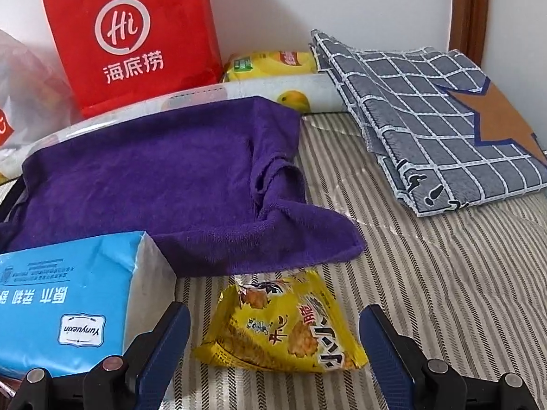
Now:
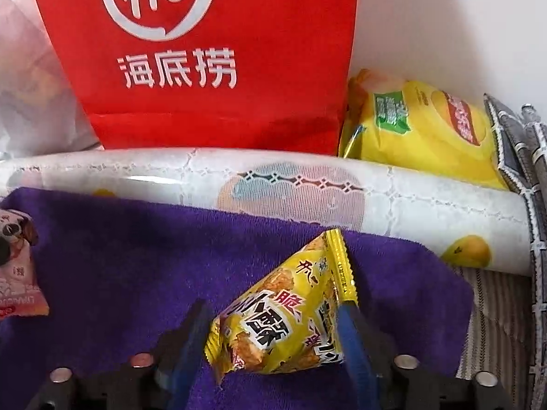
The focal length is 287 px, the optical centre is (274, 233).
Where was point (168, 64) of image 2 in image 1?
[130, 65]
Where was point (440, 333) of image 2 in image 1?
[272, 116]
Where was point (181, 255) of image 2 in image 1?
[146, 140]
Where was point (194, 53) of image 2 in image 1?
[143, 56]
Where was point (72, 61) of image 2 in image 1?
[75, 74]
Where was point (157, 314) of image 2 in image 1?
[135, 163]
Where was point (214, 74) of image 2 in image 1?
[153, 64]
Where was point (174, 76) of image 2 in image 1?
[133, 70]
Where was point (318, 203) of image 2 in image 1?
[205, 97]
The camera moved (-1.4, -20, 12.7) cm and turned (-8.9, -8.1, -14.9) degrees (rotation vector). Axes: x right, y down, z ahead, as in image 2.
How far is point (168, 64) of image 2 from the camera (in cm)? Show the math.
In image 1: (130, 65)
Lens distortion: too large to triangulate
Estimated depth ≈ 15.1 cm
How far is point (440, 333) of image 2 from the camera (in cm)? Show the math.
In image 1: (272, 116)
Lens distortion: too large to triangulate
Estimated depth ≈ 12.0 cm
